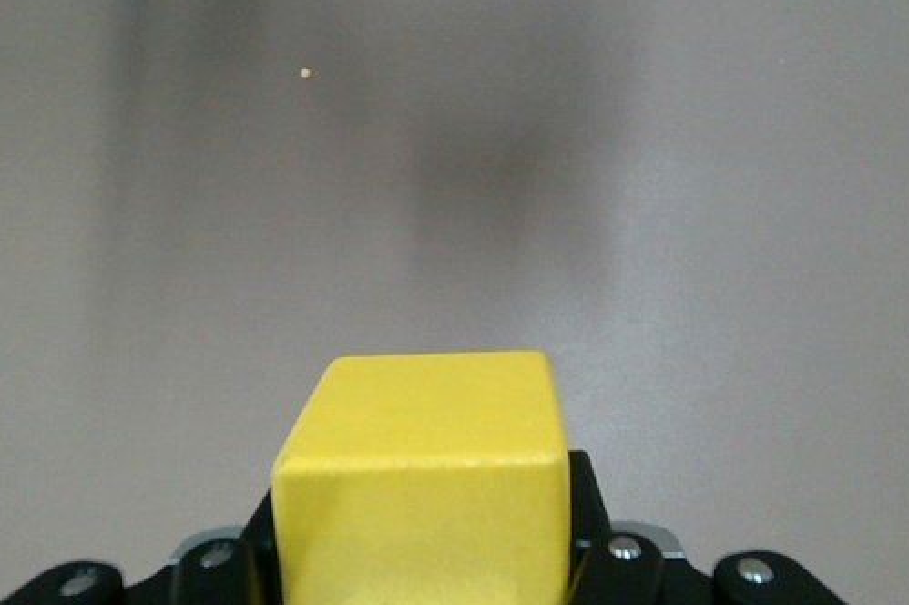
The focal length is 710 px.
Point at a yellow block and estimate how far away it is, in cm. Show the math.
Position in the image: (421, 476)
Edges: (276, 515), (567, 505)
Span in pixels = √((567 − 276)² + (515 − 505)²) = 291 px
True span ≈ 4.9 cm
Depth = focal length × true span / span in pixels = 710 × 4.9 / 291 = 12.0 cm
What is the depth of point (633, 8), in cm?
32.8
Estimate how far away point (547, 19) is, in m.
0.331
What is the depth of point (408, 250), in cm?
33.8
